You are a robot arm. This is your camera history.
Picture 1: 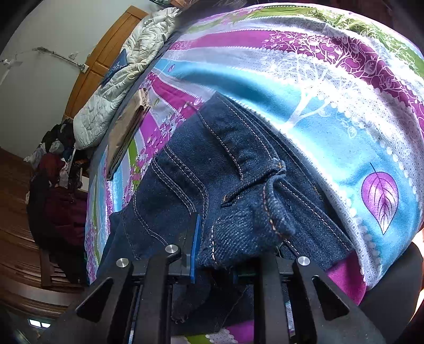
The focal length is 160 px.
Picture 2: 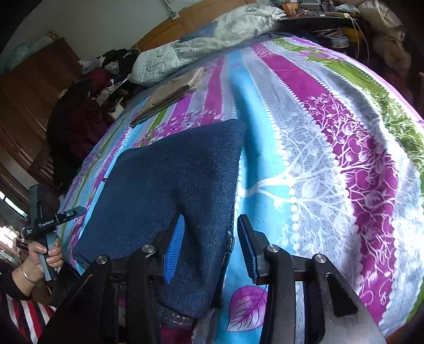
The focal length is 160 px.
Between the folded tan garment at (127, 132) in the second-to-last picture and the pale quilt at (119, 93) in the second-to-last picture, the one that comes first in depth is the folded tan garment.
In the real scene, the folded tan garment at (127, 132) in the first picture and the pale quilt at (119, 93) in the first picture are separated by 79.6 cm, point to point.
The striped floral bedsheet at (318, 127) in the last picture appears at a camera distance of 17.9 cm.
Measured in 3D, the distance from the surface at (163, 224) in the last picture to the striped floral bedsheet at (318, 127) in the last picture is 23.3 cm.
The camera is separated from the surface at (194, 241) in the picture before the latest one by 8.7 cm.
